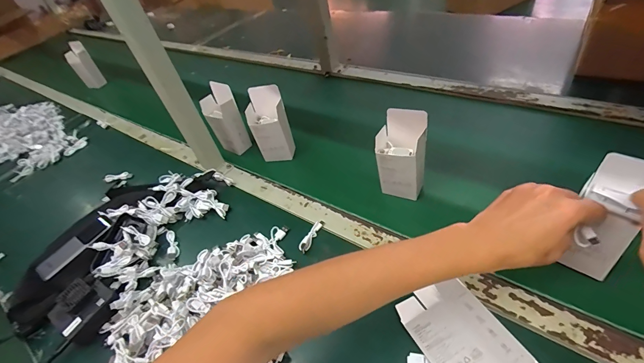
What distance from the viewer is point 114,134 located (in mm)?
882

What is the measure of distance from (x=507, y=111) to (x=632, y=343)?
0.444 metres

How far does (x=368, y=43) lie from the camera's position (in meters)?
1.575

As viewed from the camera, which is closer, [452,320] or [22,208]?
[452,320]

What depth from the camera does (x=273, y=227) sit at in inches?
21.86

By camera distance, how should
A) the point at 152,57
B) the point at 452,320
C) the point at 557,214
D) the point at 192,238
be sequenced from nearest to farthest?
1. the point at 557,214
2. the point at 452,320
3. the point at 152,57
4. the point at 192,238

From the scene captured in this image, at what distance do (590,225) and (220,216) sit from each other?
536 mm

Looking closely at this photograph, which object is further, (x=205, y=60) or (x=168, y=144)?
(x=205, y=60)

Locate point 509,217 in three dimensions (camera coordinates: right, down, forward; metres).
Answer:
(0.194, 0.037, 0.341)

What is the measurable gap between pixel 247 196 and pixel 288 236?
5.26 inches

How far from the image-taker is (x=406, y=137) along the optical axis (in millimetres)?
521

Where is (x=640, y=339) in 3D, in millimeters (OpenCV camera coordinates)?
(351, 175, 364)

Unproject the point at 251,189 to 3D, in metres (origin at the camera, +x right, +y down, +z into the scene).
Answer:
(-0.138, 0.016, 0.643)

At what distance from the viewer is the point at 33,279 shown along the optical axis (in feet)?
1.761

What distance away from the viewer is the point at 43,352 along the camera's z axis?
487mm

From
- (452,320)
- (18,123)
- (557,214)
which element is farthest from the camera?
(18,123)

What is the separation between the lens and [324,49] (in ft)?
2.846

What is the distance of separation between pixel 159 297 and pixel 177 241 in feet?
0.370

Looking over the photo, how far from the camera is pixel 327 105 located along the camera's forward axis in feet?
2.728

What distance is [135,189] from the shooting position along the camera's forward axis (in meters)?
0.665

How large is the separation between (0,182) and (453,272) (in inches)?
40.60

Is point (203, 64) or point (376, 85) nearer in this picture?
point (376, 85)

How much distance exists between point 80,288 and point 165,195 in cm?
19.9
